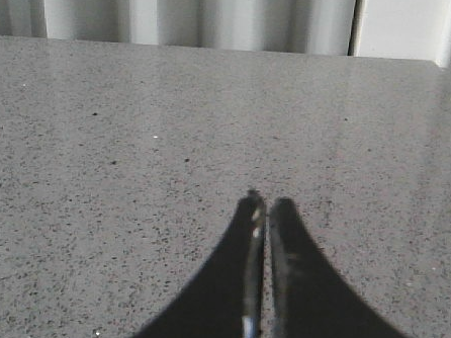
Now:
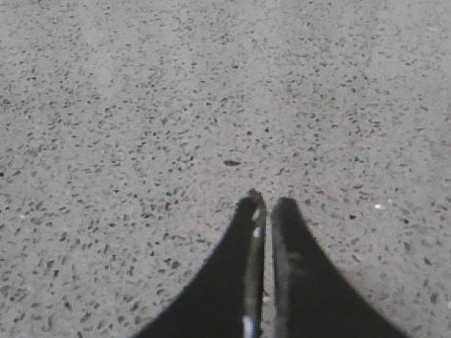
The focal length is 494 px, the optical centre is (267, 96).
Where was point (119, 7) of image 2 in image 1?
[109, 214]
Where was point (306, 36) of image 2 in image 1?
hidden
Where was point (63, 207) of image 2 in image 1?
out of view
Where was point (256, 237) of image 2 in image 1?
on the gripper
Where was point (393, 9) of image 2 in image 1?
[333, 227]
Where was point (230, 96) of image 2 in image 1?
hidden
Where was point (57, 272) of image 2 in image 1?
out of view
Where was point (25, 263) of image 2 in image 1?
out of view
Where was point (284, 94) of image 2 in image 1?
hidden
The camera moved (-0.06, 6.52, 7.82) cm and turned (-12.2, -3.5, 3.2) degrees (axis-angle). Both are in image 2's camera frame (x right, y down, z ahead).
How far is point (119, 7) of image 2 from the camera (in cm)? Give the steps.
In image 1: (109, 214)
Lens distortion: small
Without the rotation = (109, 214) rotated by (12.2, 3.5, -3.2) degrees = (149, 113)
Disparity in y = 113 - 7 = 106 px
Pixels from centre = 113 - 96 = 17 px
Depth = (focal length × move down - pixels from centre × move ahead) / disparity = (494 × 6.52 - 17 × 7.82) / 106 = (3220.88 - 132.94) / 106 = 3087.94 / 106 = 29.1 cm
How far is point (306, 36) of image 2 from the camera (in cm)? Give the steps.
In image 1: hidden, so can't triangulate
Estimated depth ≈ 26.8 cm
